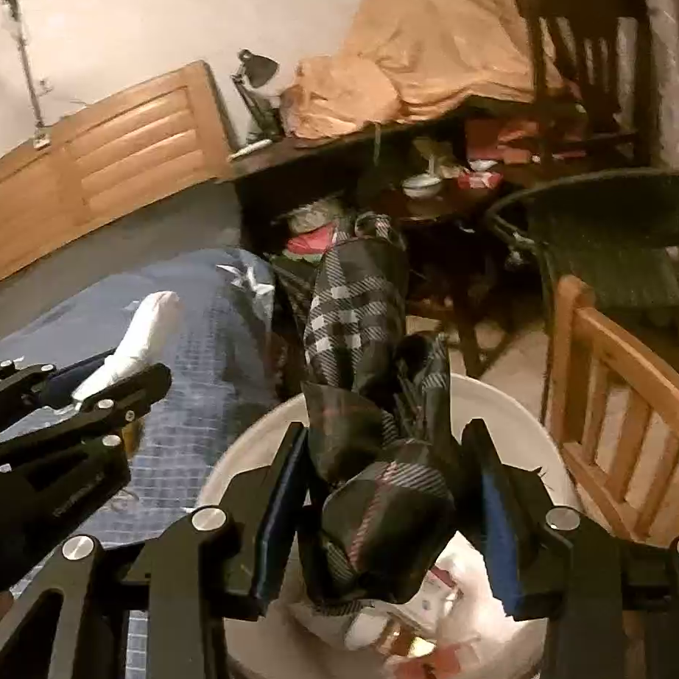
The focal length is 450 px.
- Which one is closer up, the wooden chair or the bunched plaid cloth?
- The bunched plaid cloth.
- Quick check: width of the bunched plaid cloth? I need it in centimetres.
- 3.5cm.
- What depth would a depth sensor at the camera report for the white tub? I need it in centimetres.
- 33.2cm.
